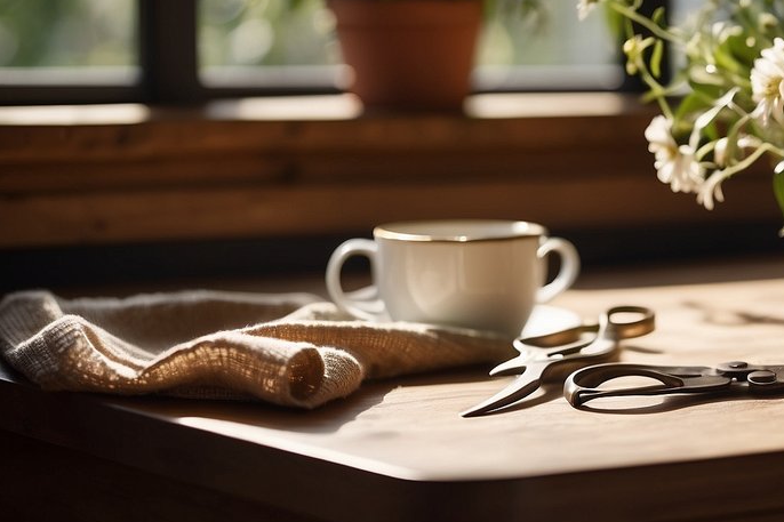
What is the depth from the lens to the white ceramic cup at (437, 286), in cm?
115.8
